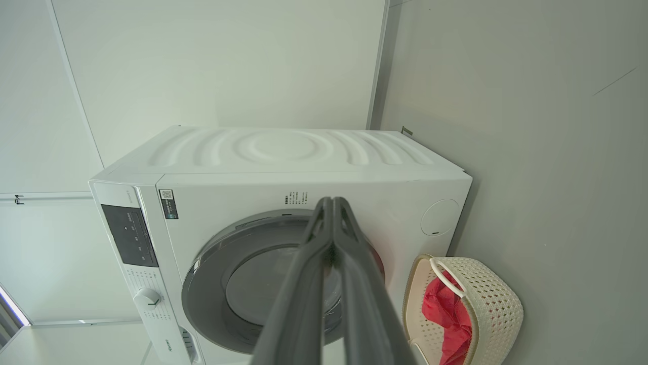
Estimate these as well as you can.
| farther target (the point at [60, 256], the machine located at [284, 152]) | The point at [60, 256] |
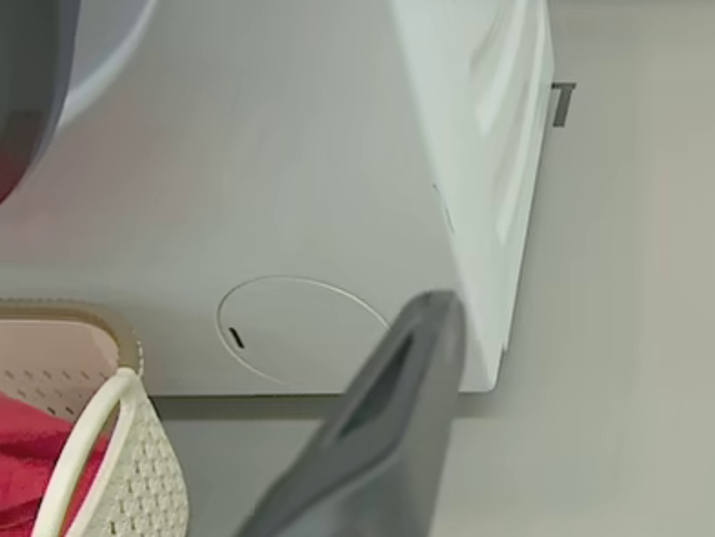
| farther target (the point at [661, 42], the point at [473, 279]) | The point at [661, 42] |
